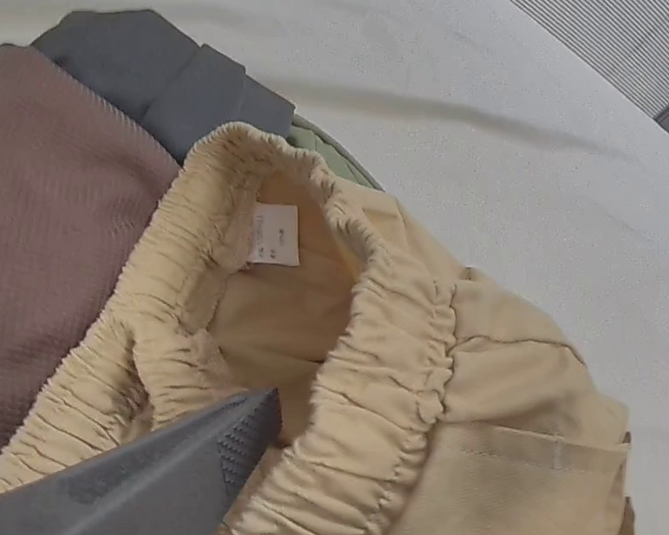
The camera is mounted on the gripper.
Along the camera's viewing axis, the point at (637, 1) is 90.4 centimeters out.
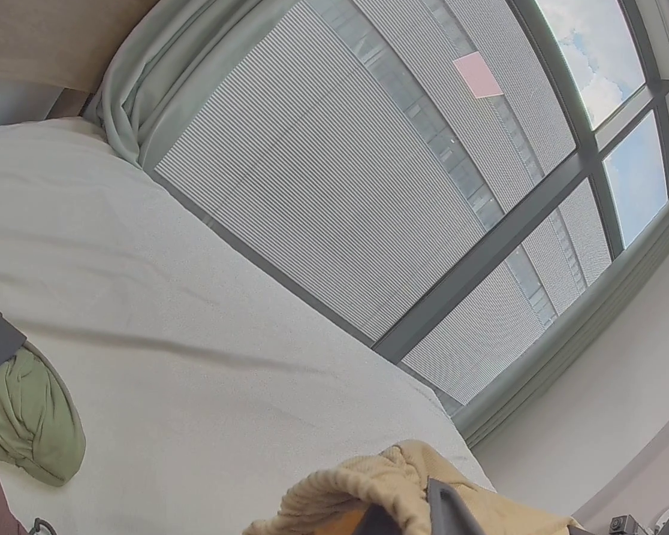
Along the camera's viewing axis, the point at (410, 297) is 155.1 centimeters out.
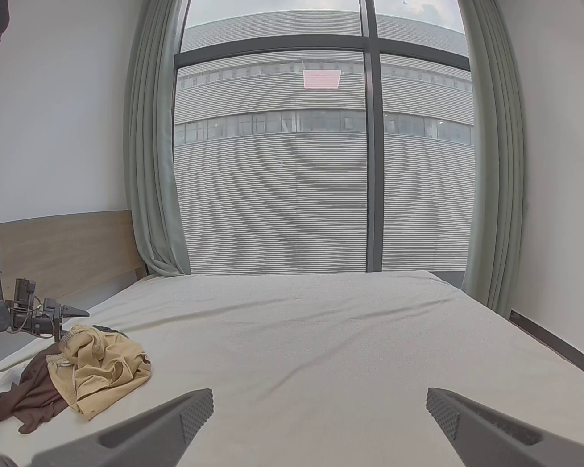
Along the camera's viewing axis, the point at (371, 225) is 147.7 centimeters out.
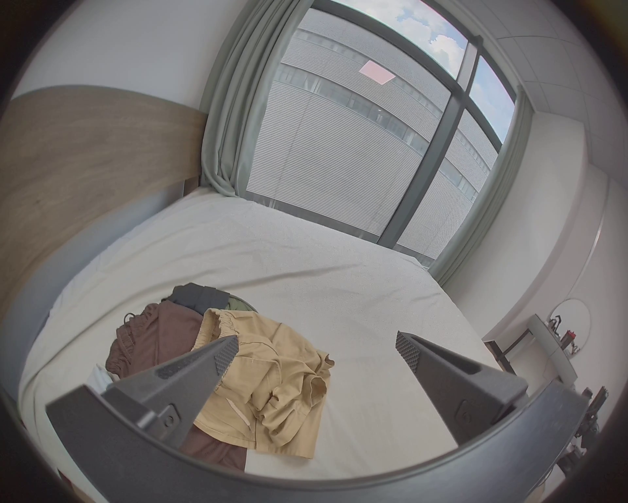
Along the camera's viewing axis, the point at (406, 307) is 75.6 centimeters out.
